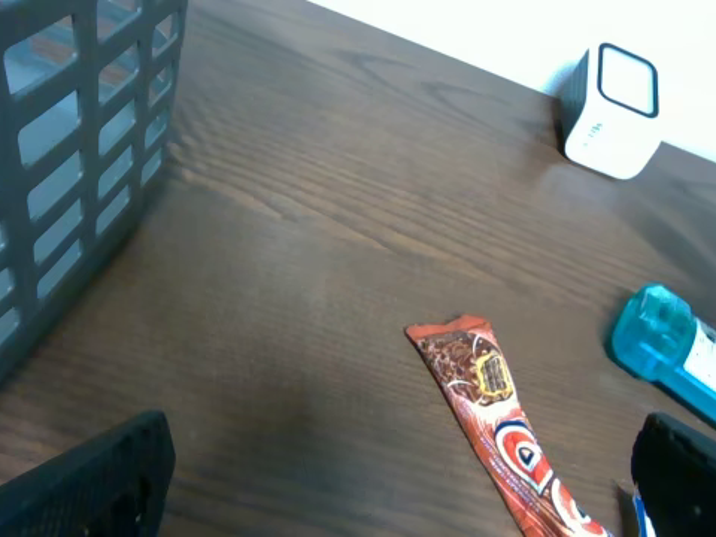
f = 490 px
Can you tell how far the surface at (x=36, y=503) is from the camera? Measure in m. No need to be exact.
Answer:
0.07 m or so.
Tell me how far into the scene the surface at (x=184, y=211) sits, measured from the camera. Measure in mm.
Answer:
Looks like 295 mm.
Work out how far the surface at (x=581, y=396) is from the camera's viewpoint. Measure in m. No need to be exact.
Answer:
Around 0.29 m.
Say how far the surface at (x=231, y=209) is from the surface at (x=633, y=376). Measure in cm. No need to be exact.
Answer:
They're about 28 cm apart.
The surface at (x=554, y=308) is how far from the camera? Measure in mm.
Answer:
That's 332 mm.
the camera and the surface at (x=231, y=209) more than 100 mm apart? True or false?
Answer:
true
